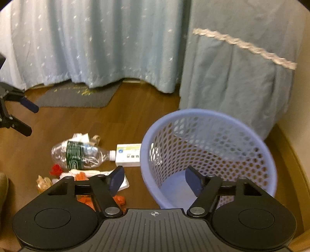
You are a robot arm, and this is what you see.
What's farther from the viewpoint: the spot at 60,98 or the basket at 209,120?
spot at 60,98
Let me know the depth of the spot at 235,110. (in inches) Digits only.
13.8
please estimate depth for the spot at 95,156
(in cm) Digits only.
42.5
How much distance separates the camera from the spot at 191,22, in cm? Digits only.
43.2
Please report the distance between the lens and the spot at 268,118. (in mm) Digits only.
328
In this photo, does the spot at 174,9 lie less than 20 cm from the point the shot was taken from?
No.
